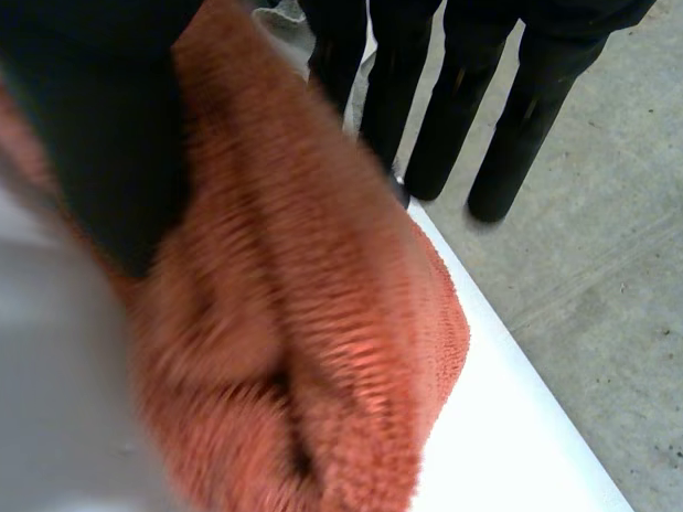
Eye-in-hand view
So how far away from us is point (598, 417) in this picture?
About 53.9 centimeters
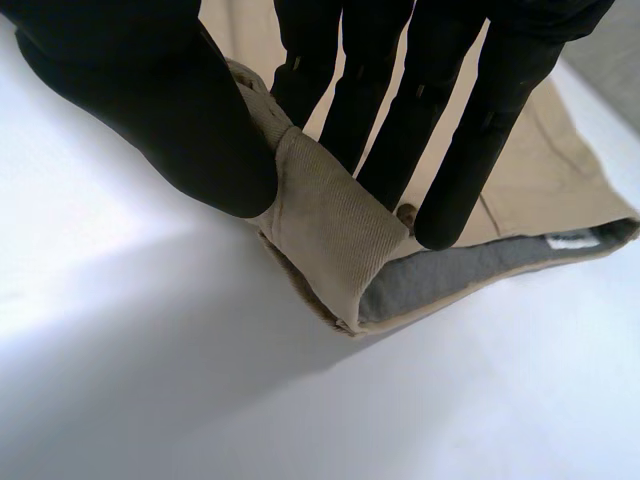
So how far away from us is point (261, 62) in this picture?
About 23.6 centimeters
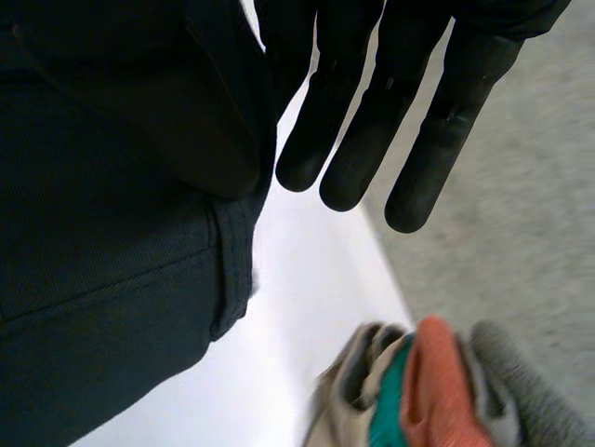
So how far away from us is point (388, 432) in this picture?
About 26.8 centimeters
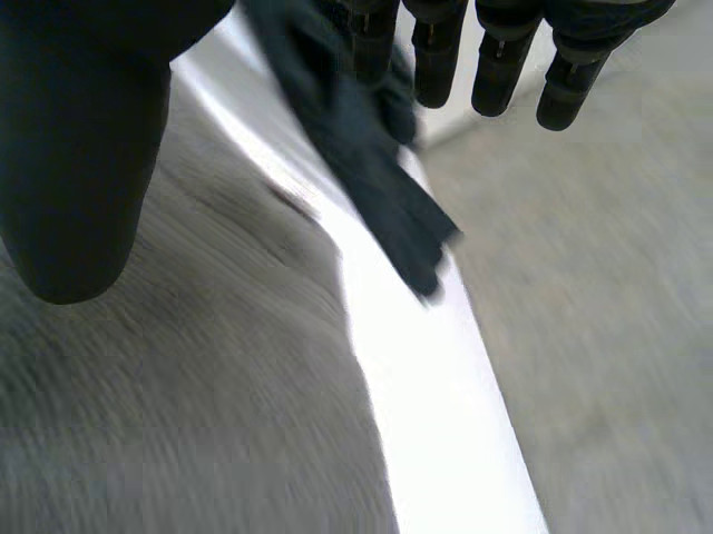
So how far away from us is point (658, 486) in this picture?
About 51.9 centimeters
